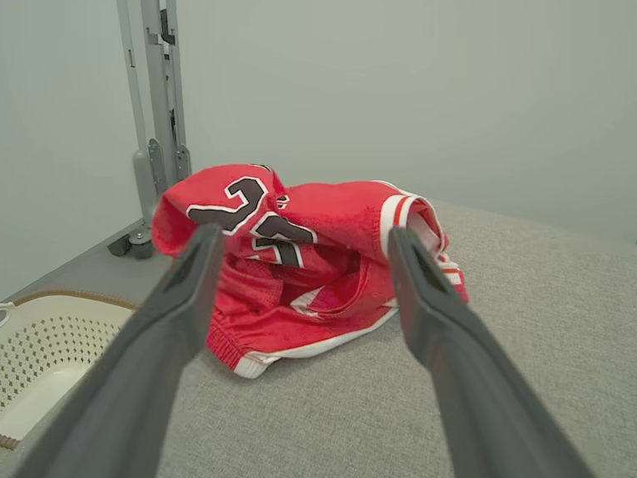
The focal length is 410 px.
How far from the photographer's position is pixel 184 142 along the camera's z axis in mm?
977

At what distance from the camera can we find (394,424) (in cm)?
24.7

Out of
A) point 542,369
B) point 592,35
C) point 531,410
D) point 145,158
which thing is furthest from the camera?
point 145,158

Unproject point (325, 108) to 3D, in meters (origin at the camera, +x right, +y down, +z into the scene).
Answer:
(0.015, -0.263, 0.814)

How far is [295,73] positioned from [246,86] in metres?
0.118

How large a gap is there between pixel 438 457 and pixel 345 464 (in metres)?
0.052

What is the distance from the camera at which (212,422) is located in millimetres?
244

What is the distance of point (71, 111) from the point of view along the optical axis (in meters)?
0.709

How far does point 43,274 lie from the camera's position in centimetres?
75.4

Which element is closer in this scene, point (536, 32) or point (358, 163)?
point (536, 32)

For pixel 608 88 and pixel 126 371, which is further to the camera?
pixel 608 88

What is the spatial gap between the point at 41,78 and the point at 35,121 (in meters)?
0.073

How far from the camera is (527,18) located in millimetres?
632

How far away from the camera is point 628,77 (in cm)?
62.5

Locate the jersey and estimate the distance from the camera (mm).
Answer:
(301,283), 301 mm

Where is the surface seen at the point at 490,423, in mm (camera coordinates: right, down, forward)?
(26, 27, 63)

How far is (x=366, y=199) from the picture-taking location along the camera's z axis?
272 mm

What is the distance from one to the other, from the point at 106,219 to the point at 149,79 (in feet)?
1.090
